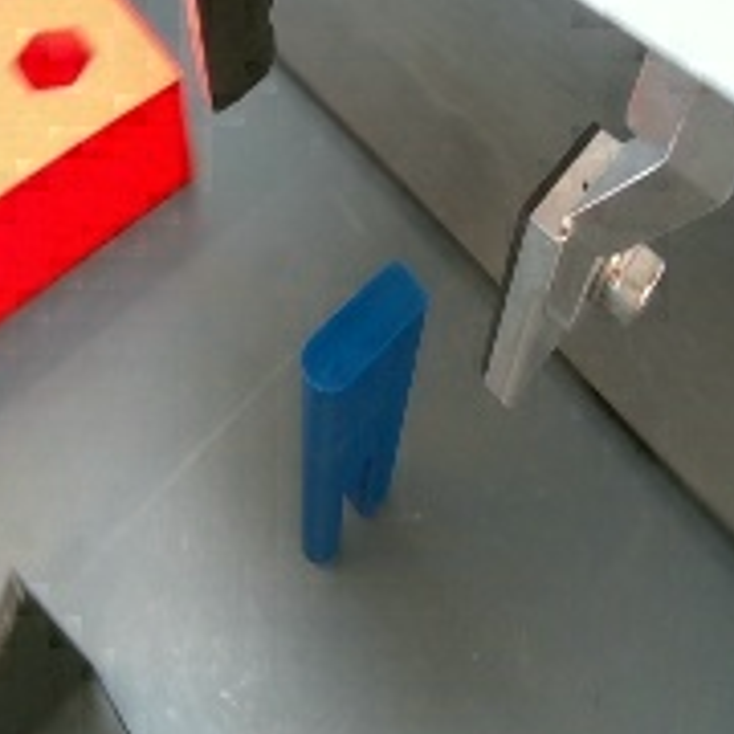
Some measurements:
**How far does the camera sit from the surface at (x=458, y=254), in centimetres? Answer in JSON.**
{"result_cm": 31.5}

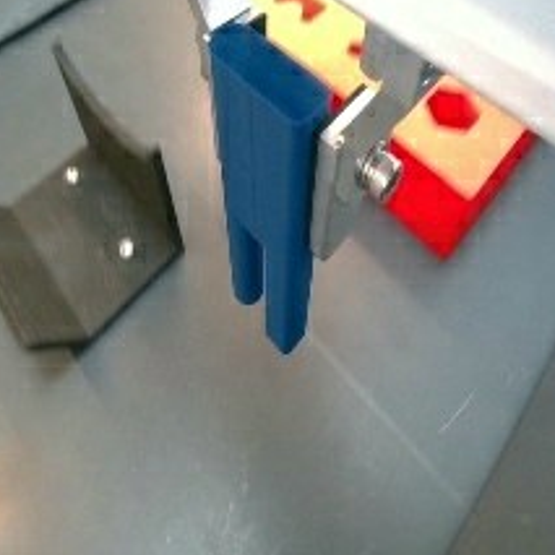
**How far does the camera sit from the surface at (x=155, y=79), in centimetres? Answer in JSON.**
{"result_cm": 36.9}

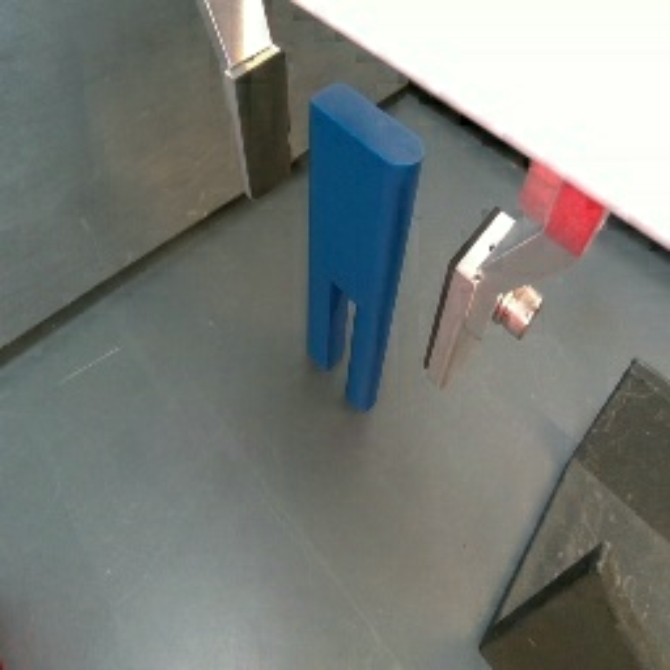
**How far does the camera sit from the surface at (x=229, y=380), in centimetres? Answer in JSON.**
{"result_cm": 19.6}

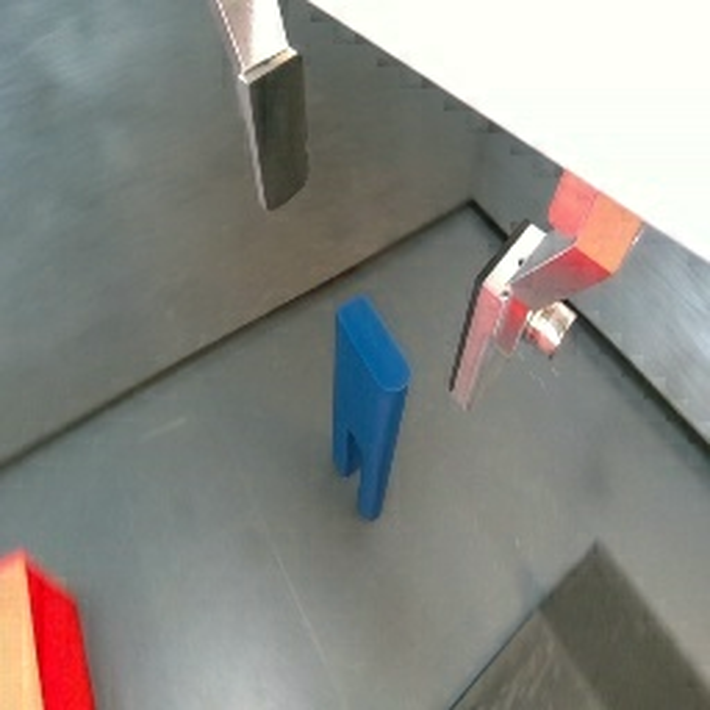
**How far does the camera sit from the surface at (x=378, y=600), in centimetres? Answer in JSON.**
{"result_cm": 22.6}

